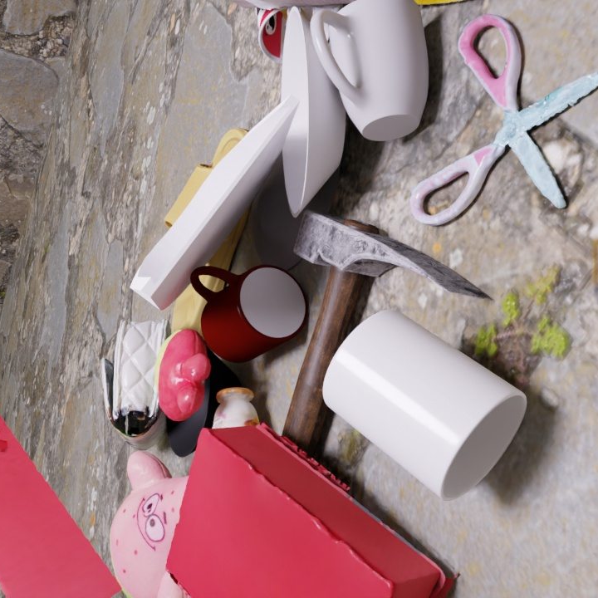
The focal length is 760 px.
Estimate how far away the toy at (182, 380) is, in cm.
74.8
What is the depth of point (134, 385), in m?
0.873
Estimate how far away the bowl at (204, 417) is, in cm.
80.6
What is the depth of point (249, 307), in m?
0.677
